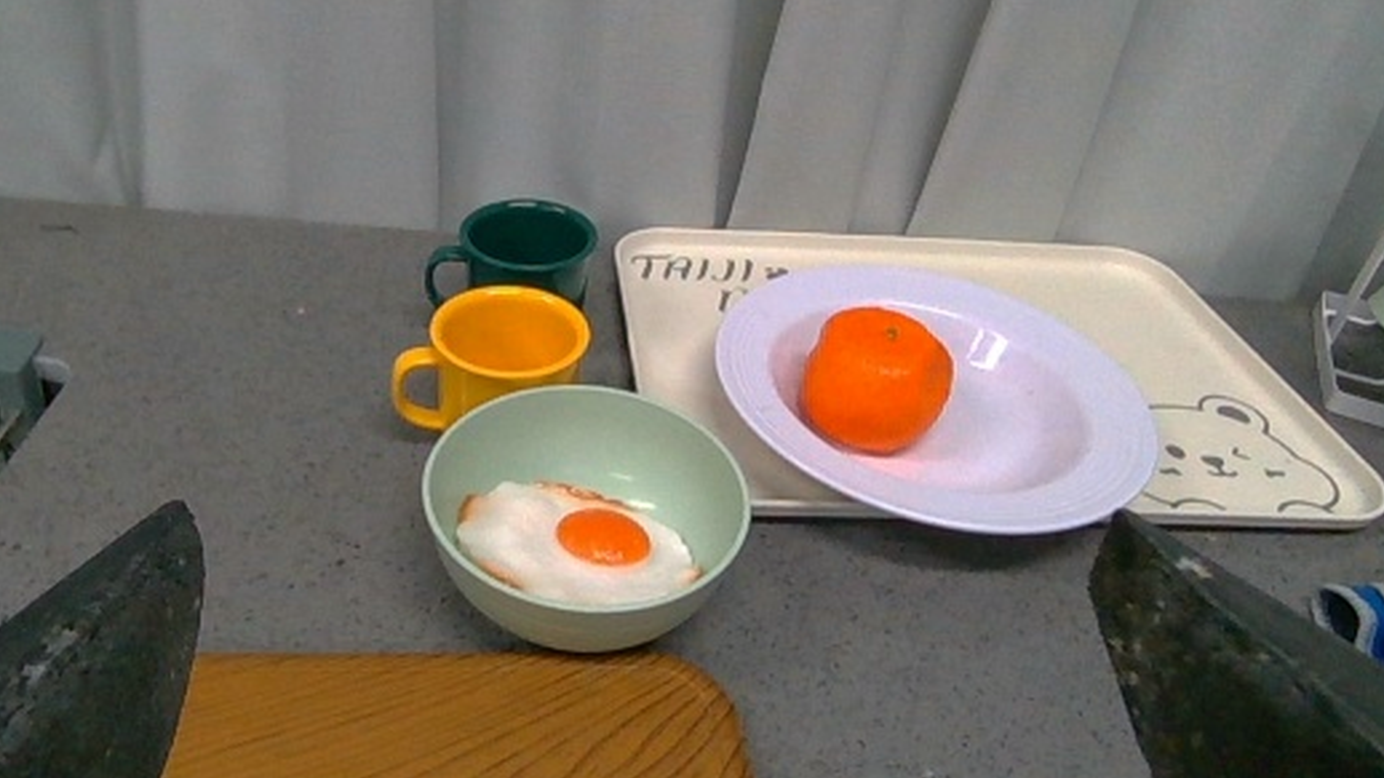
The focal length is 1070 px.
(1) How wide does the orange at (877, 372) measure? Tell me briefly.
Solution: Maybe 0.070 m.
(2) Work out which of the pale green bowl at (623, 445) and the plate at (1043, 439) is closer to the camera. Tell me briefly.
Solution: Closer: the pale green bowl
(3) Depth estimate for the orange at (877, 372), please. Tell me briefly.
Solution: Estimated at 0.523 m.
